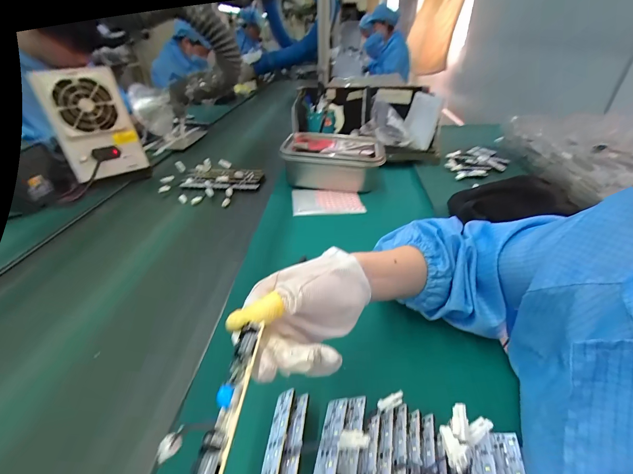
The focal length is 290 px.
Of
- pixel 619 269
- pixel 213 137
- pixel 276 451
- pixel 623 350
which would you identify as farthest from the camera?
pixel 213 137

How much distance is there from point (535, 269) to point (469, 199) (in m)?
0.315

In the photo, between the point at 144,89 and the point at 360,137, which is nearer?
the point at 360,137

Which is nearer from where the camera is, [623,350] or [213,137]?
[623,350]

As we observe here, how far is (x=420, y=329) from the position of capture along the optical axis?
39.2 centimetres

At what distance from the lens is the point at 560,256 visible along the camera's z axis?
250 mm

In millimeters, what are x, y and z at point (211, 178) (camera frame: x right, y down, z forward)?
(-271, -152, 760)

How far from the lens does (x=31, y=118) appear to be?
101.5cm

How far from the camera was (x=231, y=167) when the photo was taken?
2.479 ft

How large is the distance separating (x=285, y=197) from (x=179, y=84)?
1.901 feet

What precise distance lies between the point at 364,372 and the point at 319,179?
436 mm

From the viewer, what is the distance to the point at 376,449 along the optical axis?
0.260 m

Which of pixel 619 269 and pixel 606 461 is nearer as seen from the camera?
pixel 606 461

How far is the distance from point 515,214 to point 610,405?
44.1cm

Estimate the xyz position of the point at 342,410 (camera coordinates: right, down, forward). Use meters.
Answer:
(0.025, 0.167, 0.282)

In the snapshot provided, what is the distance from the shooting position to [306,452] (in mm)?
254

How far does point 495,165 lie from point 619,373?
77.1 centimetres

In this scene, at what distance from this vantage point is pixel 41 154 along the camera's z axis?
2.271 ft

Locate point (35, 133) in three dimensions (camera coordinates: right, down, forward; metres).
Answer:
(-0.988, -0.365, 1.038)

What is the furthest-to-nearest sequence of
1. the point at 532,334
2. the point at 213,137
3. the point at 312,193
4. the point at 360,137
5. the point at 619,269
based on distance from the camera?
the point at 213,137
the point at 360,137
the point at 312,193
the point at 532,334
the point at 619,269

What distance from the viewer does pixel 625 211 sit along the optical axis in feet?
0.715

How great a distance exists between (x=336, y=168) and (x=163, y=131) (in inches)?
29.15

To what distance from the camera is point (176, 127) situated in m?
1.162
